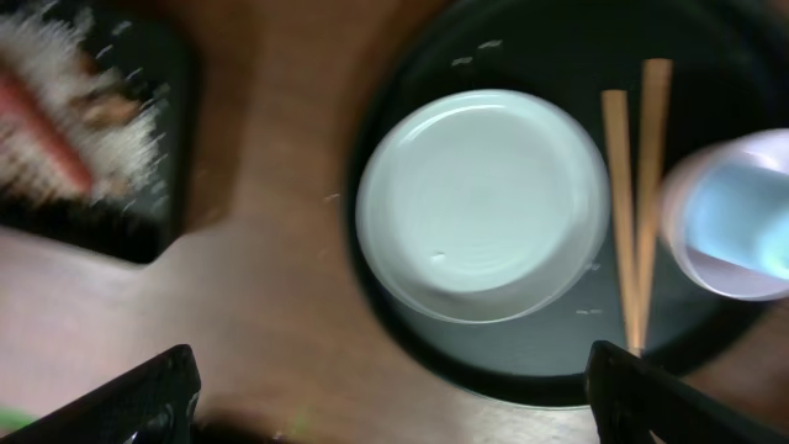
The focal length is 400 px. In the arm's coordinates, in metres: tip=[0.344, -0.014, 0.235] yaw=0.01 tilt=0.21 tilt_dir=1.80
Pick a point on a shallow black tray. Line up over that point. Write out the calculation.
Shallow black tray: at (571, 53)
Going straight down, the gripper lands at: (409, 191)
Error right in the image ≈ 0.119 m
Error up in the image ≈ 0.105 m
Image right, in the arm's axes = (cos(yaw), sin(yaw)) = (cos(0.01), sin(0.01)) = (1.000, 0.010)
Image up, in the arm's axes = (-sin(yaw), cos(yaw)) = (-0.010, 1.000)
Move = error right · image right + error up · image up = 0.119 · (1.000, 0.010) + 0.105 · (-0.010, 1.000) = (0.118, 0.106) m
Target = tip + move = (0.344, -0.014) + (0.118, 0.106) = (0.462, 0.092) m
Length of the move = √(0.118² + 0.106²) = 0.159 m
Lined up already (within 0.02 m)? 0.159 ≥ 0.02, so no
